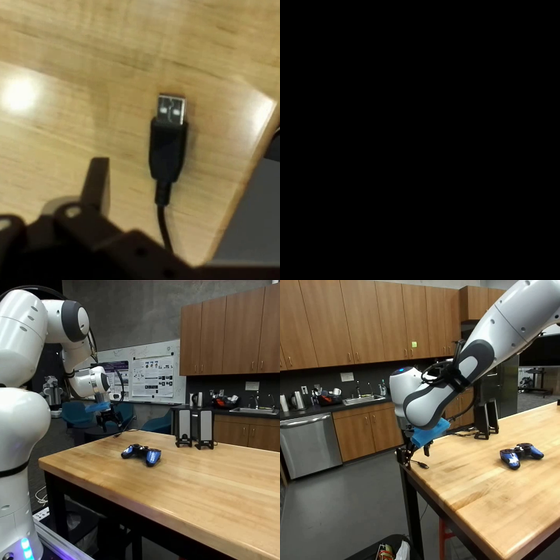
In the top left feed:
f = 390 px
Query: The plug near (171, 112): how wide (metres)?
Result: 0.016
